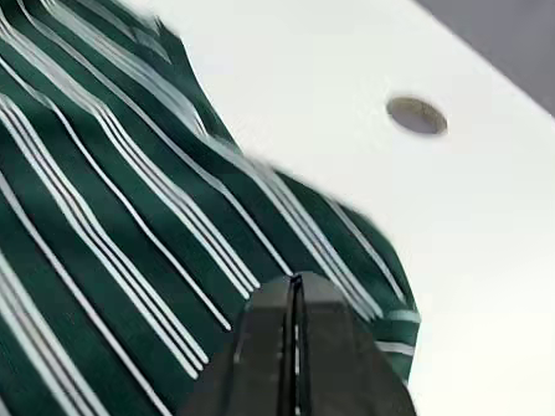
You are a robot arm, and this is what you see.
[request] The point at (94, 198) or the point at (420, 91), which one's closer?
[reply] point at (94, 198)
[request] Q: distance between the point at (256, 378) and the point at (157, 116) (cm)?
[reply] 21.6
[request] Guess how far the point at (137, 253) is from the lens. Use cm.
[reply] 17.9
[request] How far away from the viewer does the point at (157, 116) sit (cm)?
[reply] 24.6
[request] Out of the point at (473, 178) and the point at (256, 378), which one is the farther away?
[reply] point at (473, 178)
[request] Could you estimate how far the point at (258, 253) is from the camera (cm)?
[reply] 18.6
